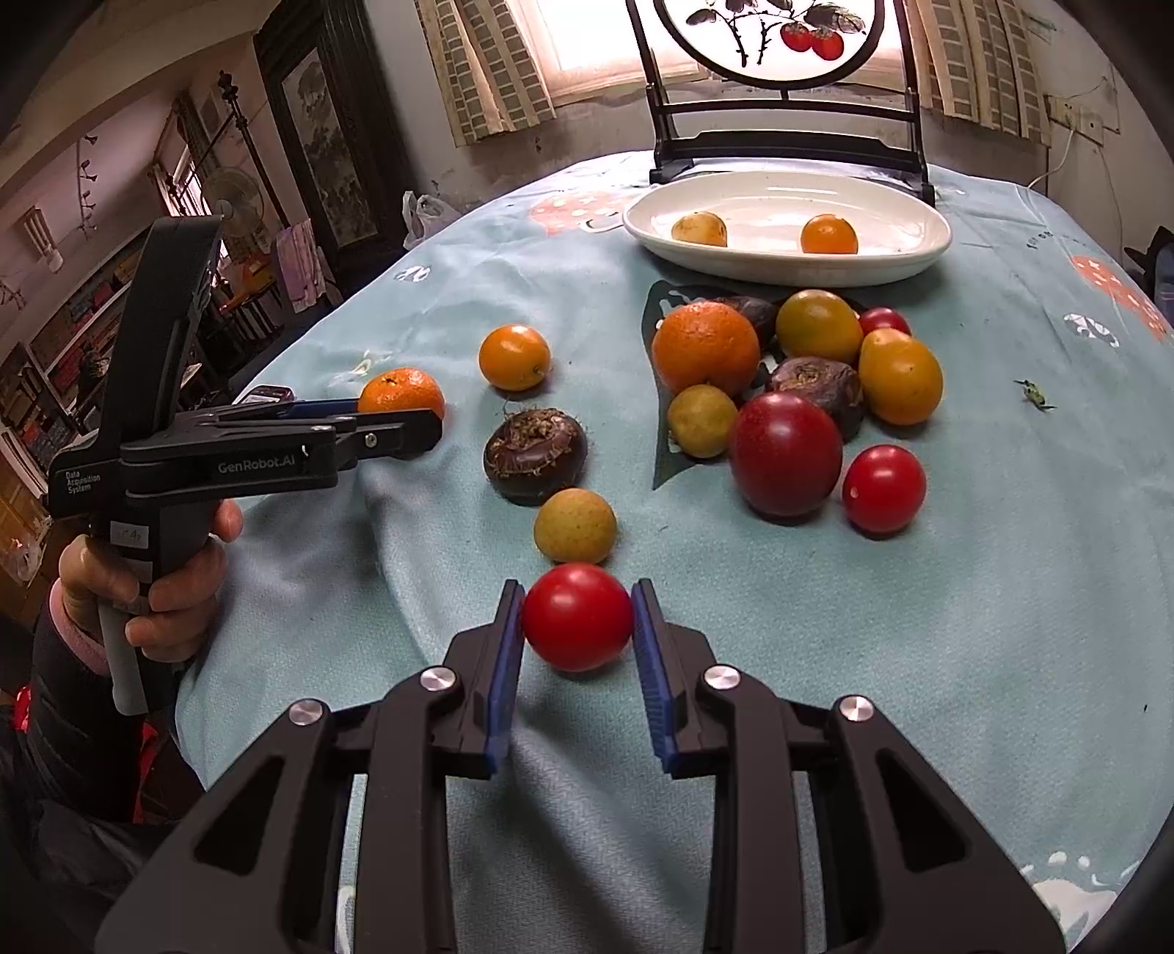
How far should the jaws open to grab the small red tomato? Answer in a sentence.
The span of the small red tomato from edge to edge is 2.8 centimetres.
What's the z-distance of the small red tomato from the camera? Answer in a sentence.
The small red tomato is at a depth of 10.7 centimetres.
